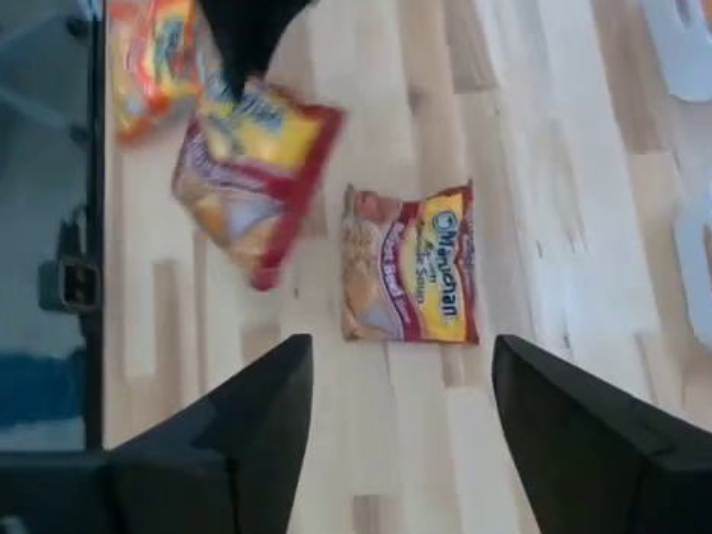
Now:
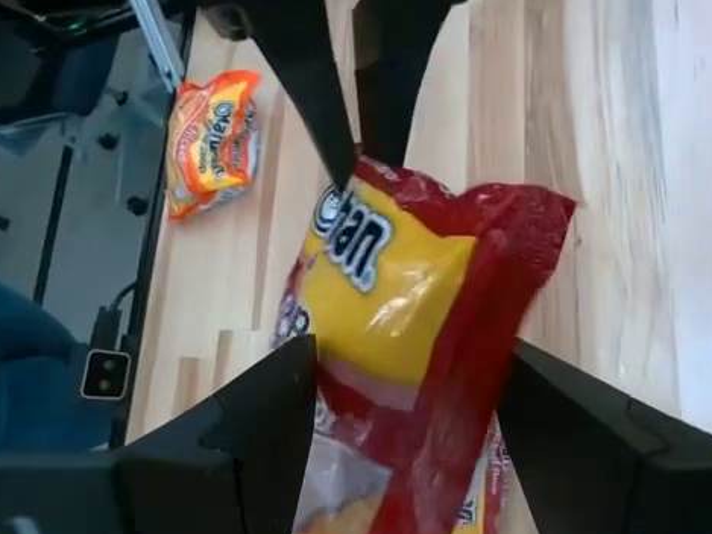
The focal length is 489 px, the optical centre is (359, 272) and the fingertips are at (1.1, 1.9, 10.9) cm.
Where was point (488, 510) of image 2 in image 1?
[467, 306]
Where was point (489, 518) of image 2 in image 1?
[468, 312]
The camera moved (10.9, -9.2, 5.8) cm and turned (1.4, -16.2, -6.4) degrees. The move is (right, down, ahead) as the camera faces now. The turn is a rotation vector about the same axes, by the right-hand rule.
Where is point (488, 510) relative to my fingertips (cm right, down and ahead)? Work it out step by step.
Match in image 1: (467, 306)
Lens distortion: small
With the camera's turn undone = (467, 306) rotated by (-1.4, 16.2, 6.4) degrees = (620, 344)
Disparity in y = 344 - 510 = -166 px
Pixels from centre = 344 - 272 = 72 px
Depth = (focal length × move down - pixels from centre × move ahead) / disparity = (489 × (-9.2) - 72 × 5.8) / (-166) = (-4498.8 - 417.6) / (-166) = -4916.4 / (-166) = 29.6 cm
Right of the camera = (x - centre x) × depth / focal length = (488 - 359) × 29.6 / 489 = 7.8 cm
Down from the camera = (y - centre y) × depth / focal length = (510 - 272) × 29.6 / 489 = 14.4 cm
From the fingertips = (right, down, depth) - fingertips = (7.8, 14.4, 29.6) - (1.1, 1.9, 10.9) = (6.7, 12.5, 18.7) cm
Between the fingers? no
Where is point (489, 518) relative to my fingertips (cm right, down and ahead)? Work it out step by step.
Match in image 1: (468, 312)
Lens distortion: small
With the camera's turn undone = (468, 312) rotated by (-1.4, 16.2, 6.4) degrees = (621, 351)
Disparity in y = 351 - 518 = -167 px
Pixels from centre = 351 - 272 = 79 px
Depth = (focal length × move down - pixels from centre × move ahead) / disparity = (489 × (-9.2) - 79 × 5.8) / (-167) = (-4498.8 - 458.2) / (-167) = -4957 / (-167) = 29.7 cm
Right of the camera ≈ 8.0 cm
Down from the camera ≈ 15.1 cm
From the fingertips = (right, down, depth) - fingertips = (8.0, 15.1, 29.7) - (1.1, 1.9, 10.9) = (6.9, 13.2, 18.8) cm
Between the fingers? no
